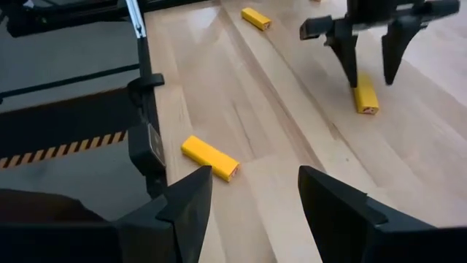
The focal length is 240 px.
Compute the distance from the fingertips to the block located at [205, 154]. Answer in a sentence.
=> The straight-line distance between the gripper tips and the block located at [205, 154] is 0.181 meters.
